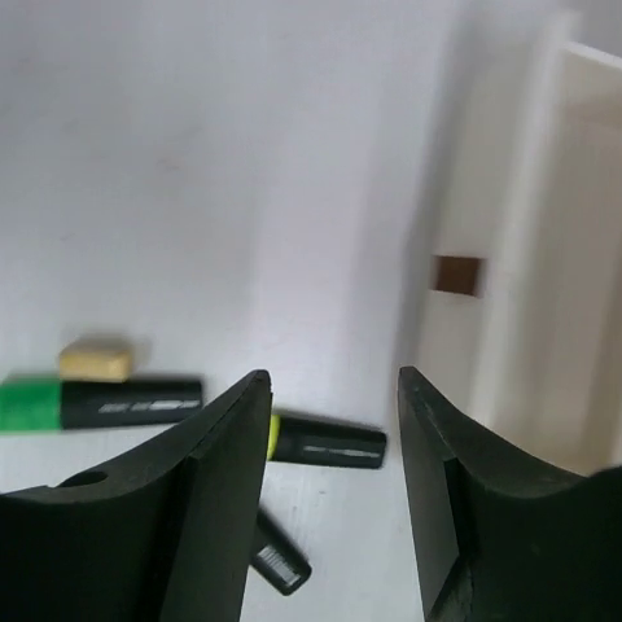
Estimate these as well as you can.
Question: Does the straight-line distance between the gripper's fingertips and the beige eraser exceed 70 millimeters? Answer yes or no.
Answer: yes

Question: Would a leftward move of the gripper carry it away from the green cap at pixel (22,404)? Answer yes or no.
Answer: no

